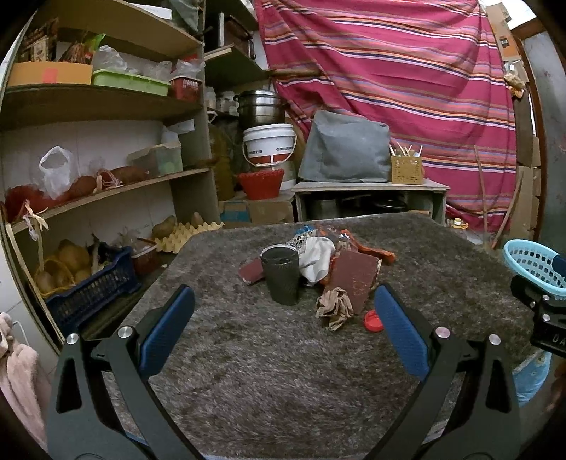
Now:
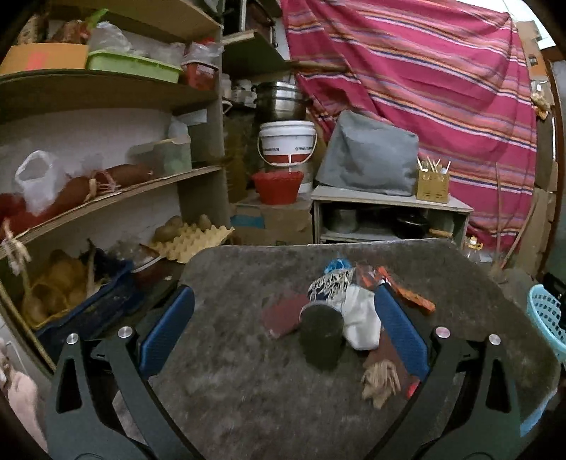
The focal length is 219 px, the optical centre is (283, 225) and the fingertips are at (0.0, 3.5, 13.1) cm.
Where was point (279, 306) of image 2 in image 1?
[253, 264]
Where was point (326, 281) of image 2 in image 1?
[293, 241]
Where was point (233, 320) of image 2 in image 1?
[214, 276]
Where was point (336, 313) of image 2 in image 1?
[291, 251]
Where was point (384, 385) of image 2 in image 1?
[335, 307]
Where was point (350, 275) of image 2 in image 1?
[313, 233]
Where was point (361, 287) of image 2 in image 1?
[318, 237]
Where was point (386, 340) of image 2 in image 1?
[338, 272]
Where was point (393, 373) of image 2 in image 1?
[345, 297]
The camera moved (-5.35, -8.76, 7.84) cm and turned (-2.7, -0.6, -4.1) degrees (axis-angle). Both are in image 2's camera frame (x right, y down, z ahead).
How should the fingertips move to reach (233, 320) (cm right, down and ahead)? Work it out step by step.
Match in image 1: (214, 276)
Lens distortion: too large to triangulate
Depth ~ 33.7 cm
Right of the camera ~ -8.3 cm
Down from the camera ~ 15.8 cm
From the fingertips = (right, down, depth) - fingertips = (-8.3, 15.8, 33.7) - (0.0, 3.5, 13.1) = (-8.3, 12.3, 20.6) cm
If I closed now, would that point be between the fingertips? no
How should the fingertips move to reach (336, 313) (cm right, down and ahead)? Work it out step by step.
Match in image 1: (291, 251)
Lens distortion: too large to triangulate
Depth ~ 25.8 cm
Right of the camera ~ 6.9 cm
Down from the camera ~ 11.2 cm
From the fingertips = (right, down, depth) - fingertips = (6.9, 11.2, 25.8) - (0.0, 3.5, 13.1) = (6.9, 7.7, 12.7) cm
If I closed now, would that point be between the fingertips? no
